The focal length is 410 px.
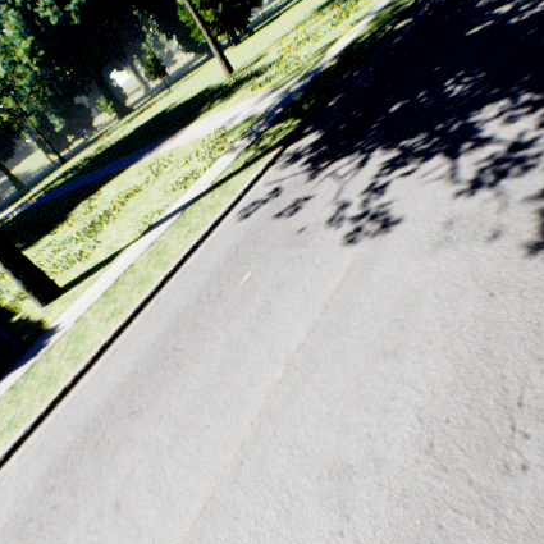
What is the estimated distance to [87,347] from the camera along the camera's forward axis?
26.2 feet

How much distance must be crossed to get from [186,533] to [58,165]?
83.0m

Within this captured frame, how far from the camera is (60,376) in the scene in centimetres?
765

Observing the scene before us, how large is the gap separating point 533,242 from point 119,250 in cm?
1064

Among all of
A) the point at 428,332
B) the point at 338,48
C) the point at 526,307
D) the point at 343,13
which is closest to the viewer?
the point at 526,307

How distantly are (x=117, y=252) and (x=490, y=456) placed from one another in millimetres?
11067

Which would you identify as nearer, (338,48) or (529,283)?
(529,283)

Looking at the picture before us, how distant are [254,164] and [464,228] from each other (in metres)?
7.08

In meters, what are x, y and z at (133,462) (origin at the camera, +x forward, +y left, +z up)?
(5.11, 1.74, -2.36)

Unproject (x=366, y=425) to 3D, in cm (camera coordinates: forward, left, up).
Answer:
(394, -85, -140)

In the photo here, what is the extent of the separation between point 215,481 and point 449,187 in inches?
194

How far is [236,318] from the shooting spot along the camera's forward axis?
632 centimetres

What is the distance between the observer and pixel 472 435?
11.3 ft

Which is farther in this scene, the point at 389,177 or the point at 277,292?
the point at 389,177

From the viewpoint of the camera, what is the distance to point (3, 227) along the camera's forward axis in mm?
38704

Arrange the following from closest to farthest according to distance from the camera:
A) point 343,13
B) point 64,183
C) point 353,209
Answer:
point 353,209, point 343,13, point 64,183

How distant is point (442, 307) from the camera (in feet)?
14.8

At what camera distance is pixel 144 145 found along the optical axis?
28171 millimetres

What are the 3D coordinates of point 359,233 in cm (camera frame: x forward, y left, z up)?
(633, -130, 61)

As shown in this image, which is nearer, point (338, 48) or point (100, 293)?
point (100, 293)

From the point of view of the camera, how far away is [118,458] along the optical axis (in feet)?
17.4

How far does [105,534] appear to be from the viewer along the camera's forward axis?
451cm

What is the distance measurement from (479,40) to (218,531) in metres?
11.1
